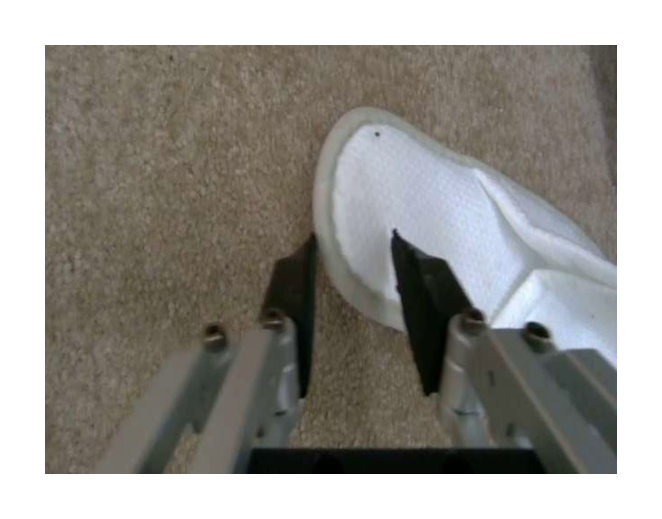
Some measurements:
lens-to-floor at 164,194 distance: 13 cm
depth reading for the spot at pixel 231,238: 14 cm
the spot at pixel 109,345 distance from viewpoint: 11 cm
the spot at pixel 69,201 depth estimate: 11 cm
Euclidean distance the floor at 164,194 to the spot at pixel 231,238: 3 cm
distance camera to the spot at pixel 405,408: 16 cm
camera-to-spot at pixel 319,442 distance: 14 cm
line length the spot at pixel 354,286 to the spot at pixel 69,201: 12 cm
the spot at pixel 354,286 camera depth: 14 cm
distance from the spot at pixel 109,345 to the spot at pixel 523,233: 22 cm
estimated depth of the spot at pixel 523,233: 18 cm
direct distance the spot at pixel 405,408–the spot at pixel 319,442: 5 cm
